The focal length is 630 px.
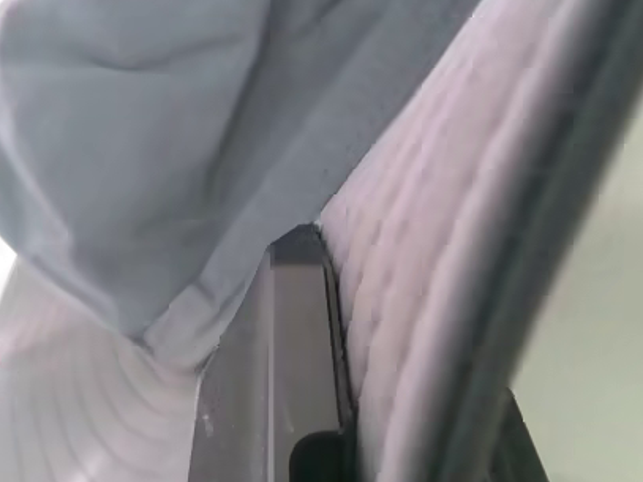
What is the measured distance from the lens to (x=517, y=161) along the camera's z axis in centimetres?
6.3

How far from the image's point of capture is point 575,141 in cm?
6.1

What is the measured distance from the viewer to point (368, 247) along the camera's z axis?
0.230 ft

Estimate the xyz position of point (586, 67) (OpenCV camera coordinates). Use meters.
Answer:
(0.026, -0.017, 0.061)

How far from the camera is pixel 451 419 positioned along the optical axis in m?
0.062

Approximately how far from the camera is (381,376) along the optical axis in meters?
0.064

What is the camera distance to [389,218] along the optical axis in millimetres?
69

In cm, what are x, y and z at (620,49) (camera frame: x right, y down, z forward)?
(2.9, -1.8, 6.1)

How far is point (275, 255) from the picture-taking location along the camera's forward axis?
0.258 feet

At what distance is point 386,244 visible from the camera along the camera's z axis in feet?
0.224

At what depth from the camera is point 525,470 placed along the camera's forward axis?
0.218ft

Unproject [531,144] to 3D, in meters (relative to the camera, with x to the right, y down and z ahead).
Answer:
(0.020, -0.010, 0.062)

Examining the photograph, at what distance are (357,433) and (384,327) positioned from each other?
0.011 m
